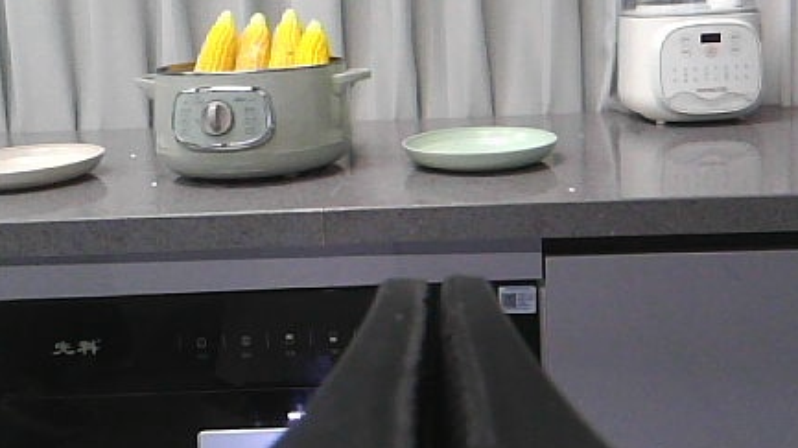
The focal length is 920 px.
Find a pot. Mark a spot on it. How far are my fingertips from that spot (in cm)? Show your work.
Where the fingertips would meet: at (437, 347), depth: about 12.0 cm
Pot: at (266, 122), depth: about 105.2 cm
Ahead = object depth - fingertip depth = 105.2 - 12.0 = 93.2 cm
Right of the fingertips: about -19.5 cm
Down from the fingertips: about -2.4 cm
Straight-line distance = sqrt(ahead^2 + right^2 + down^2) = sqrt(93.2^2 + (-19.5)^2 + (-2.4)^2) = 95.2 cm
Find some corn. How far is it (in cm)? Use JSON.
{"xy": [218, 54], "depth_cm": 120.0}
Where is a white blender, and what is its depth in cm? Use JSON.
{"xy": [688, 24], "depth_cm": 133.8}
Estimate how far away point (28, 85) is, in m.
1.593
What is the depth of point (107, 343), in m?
0.992
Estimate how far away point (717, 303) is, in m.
0.965
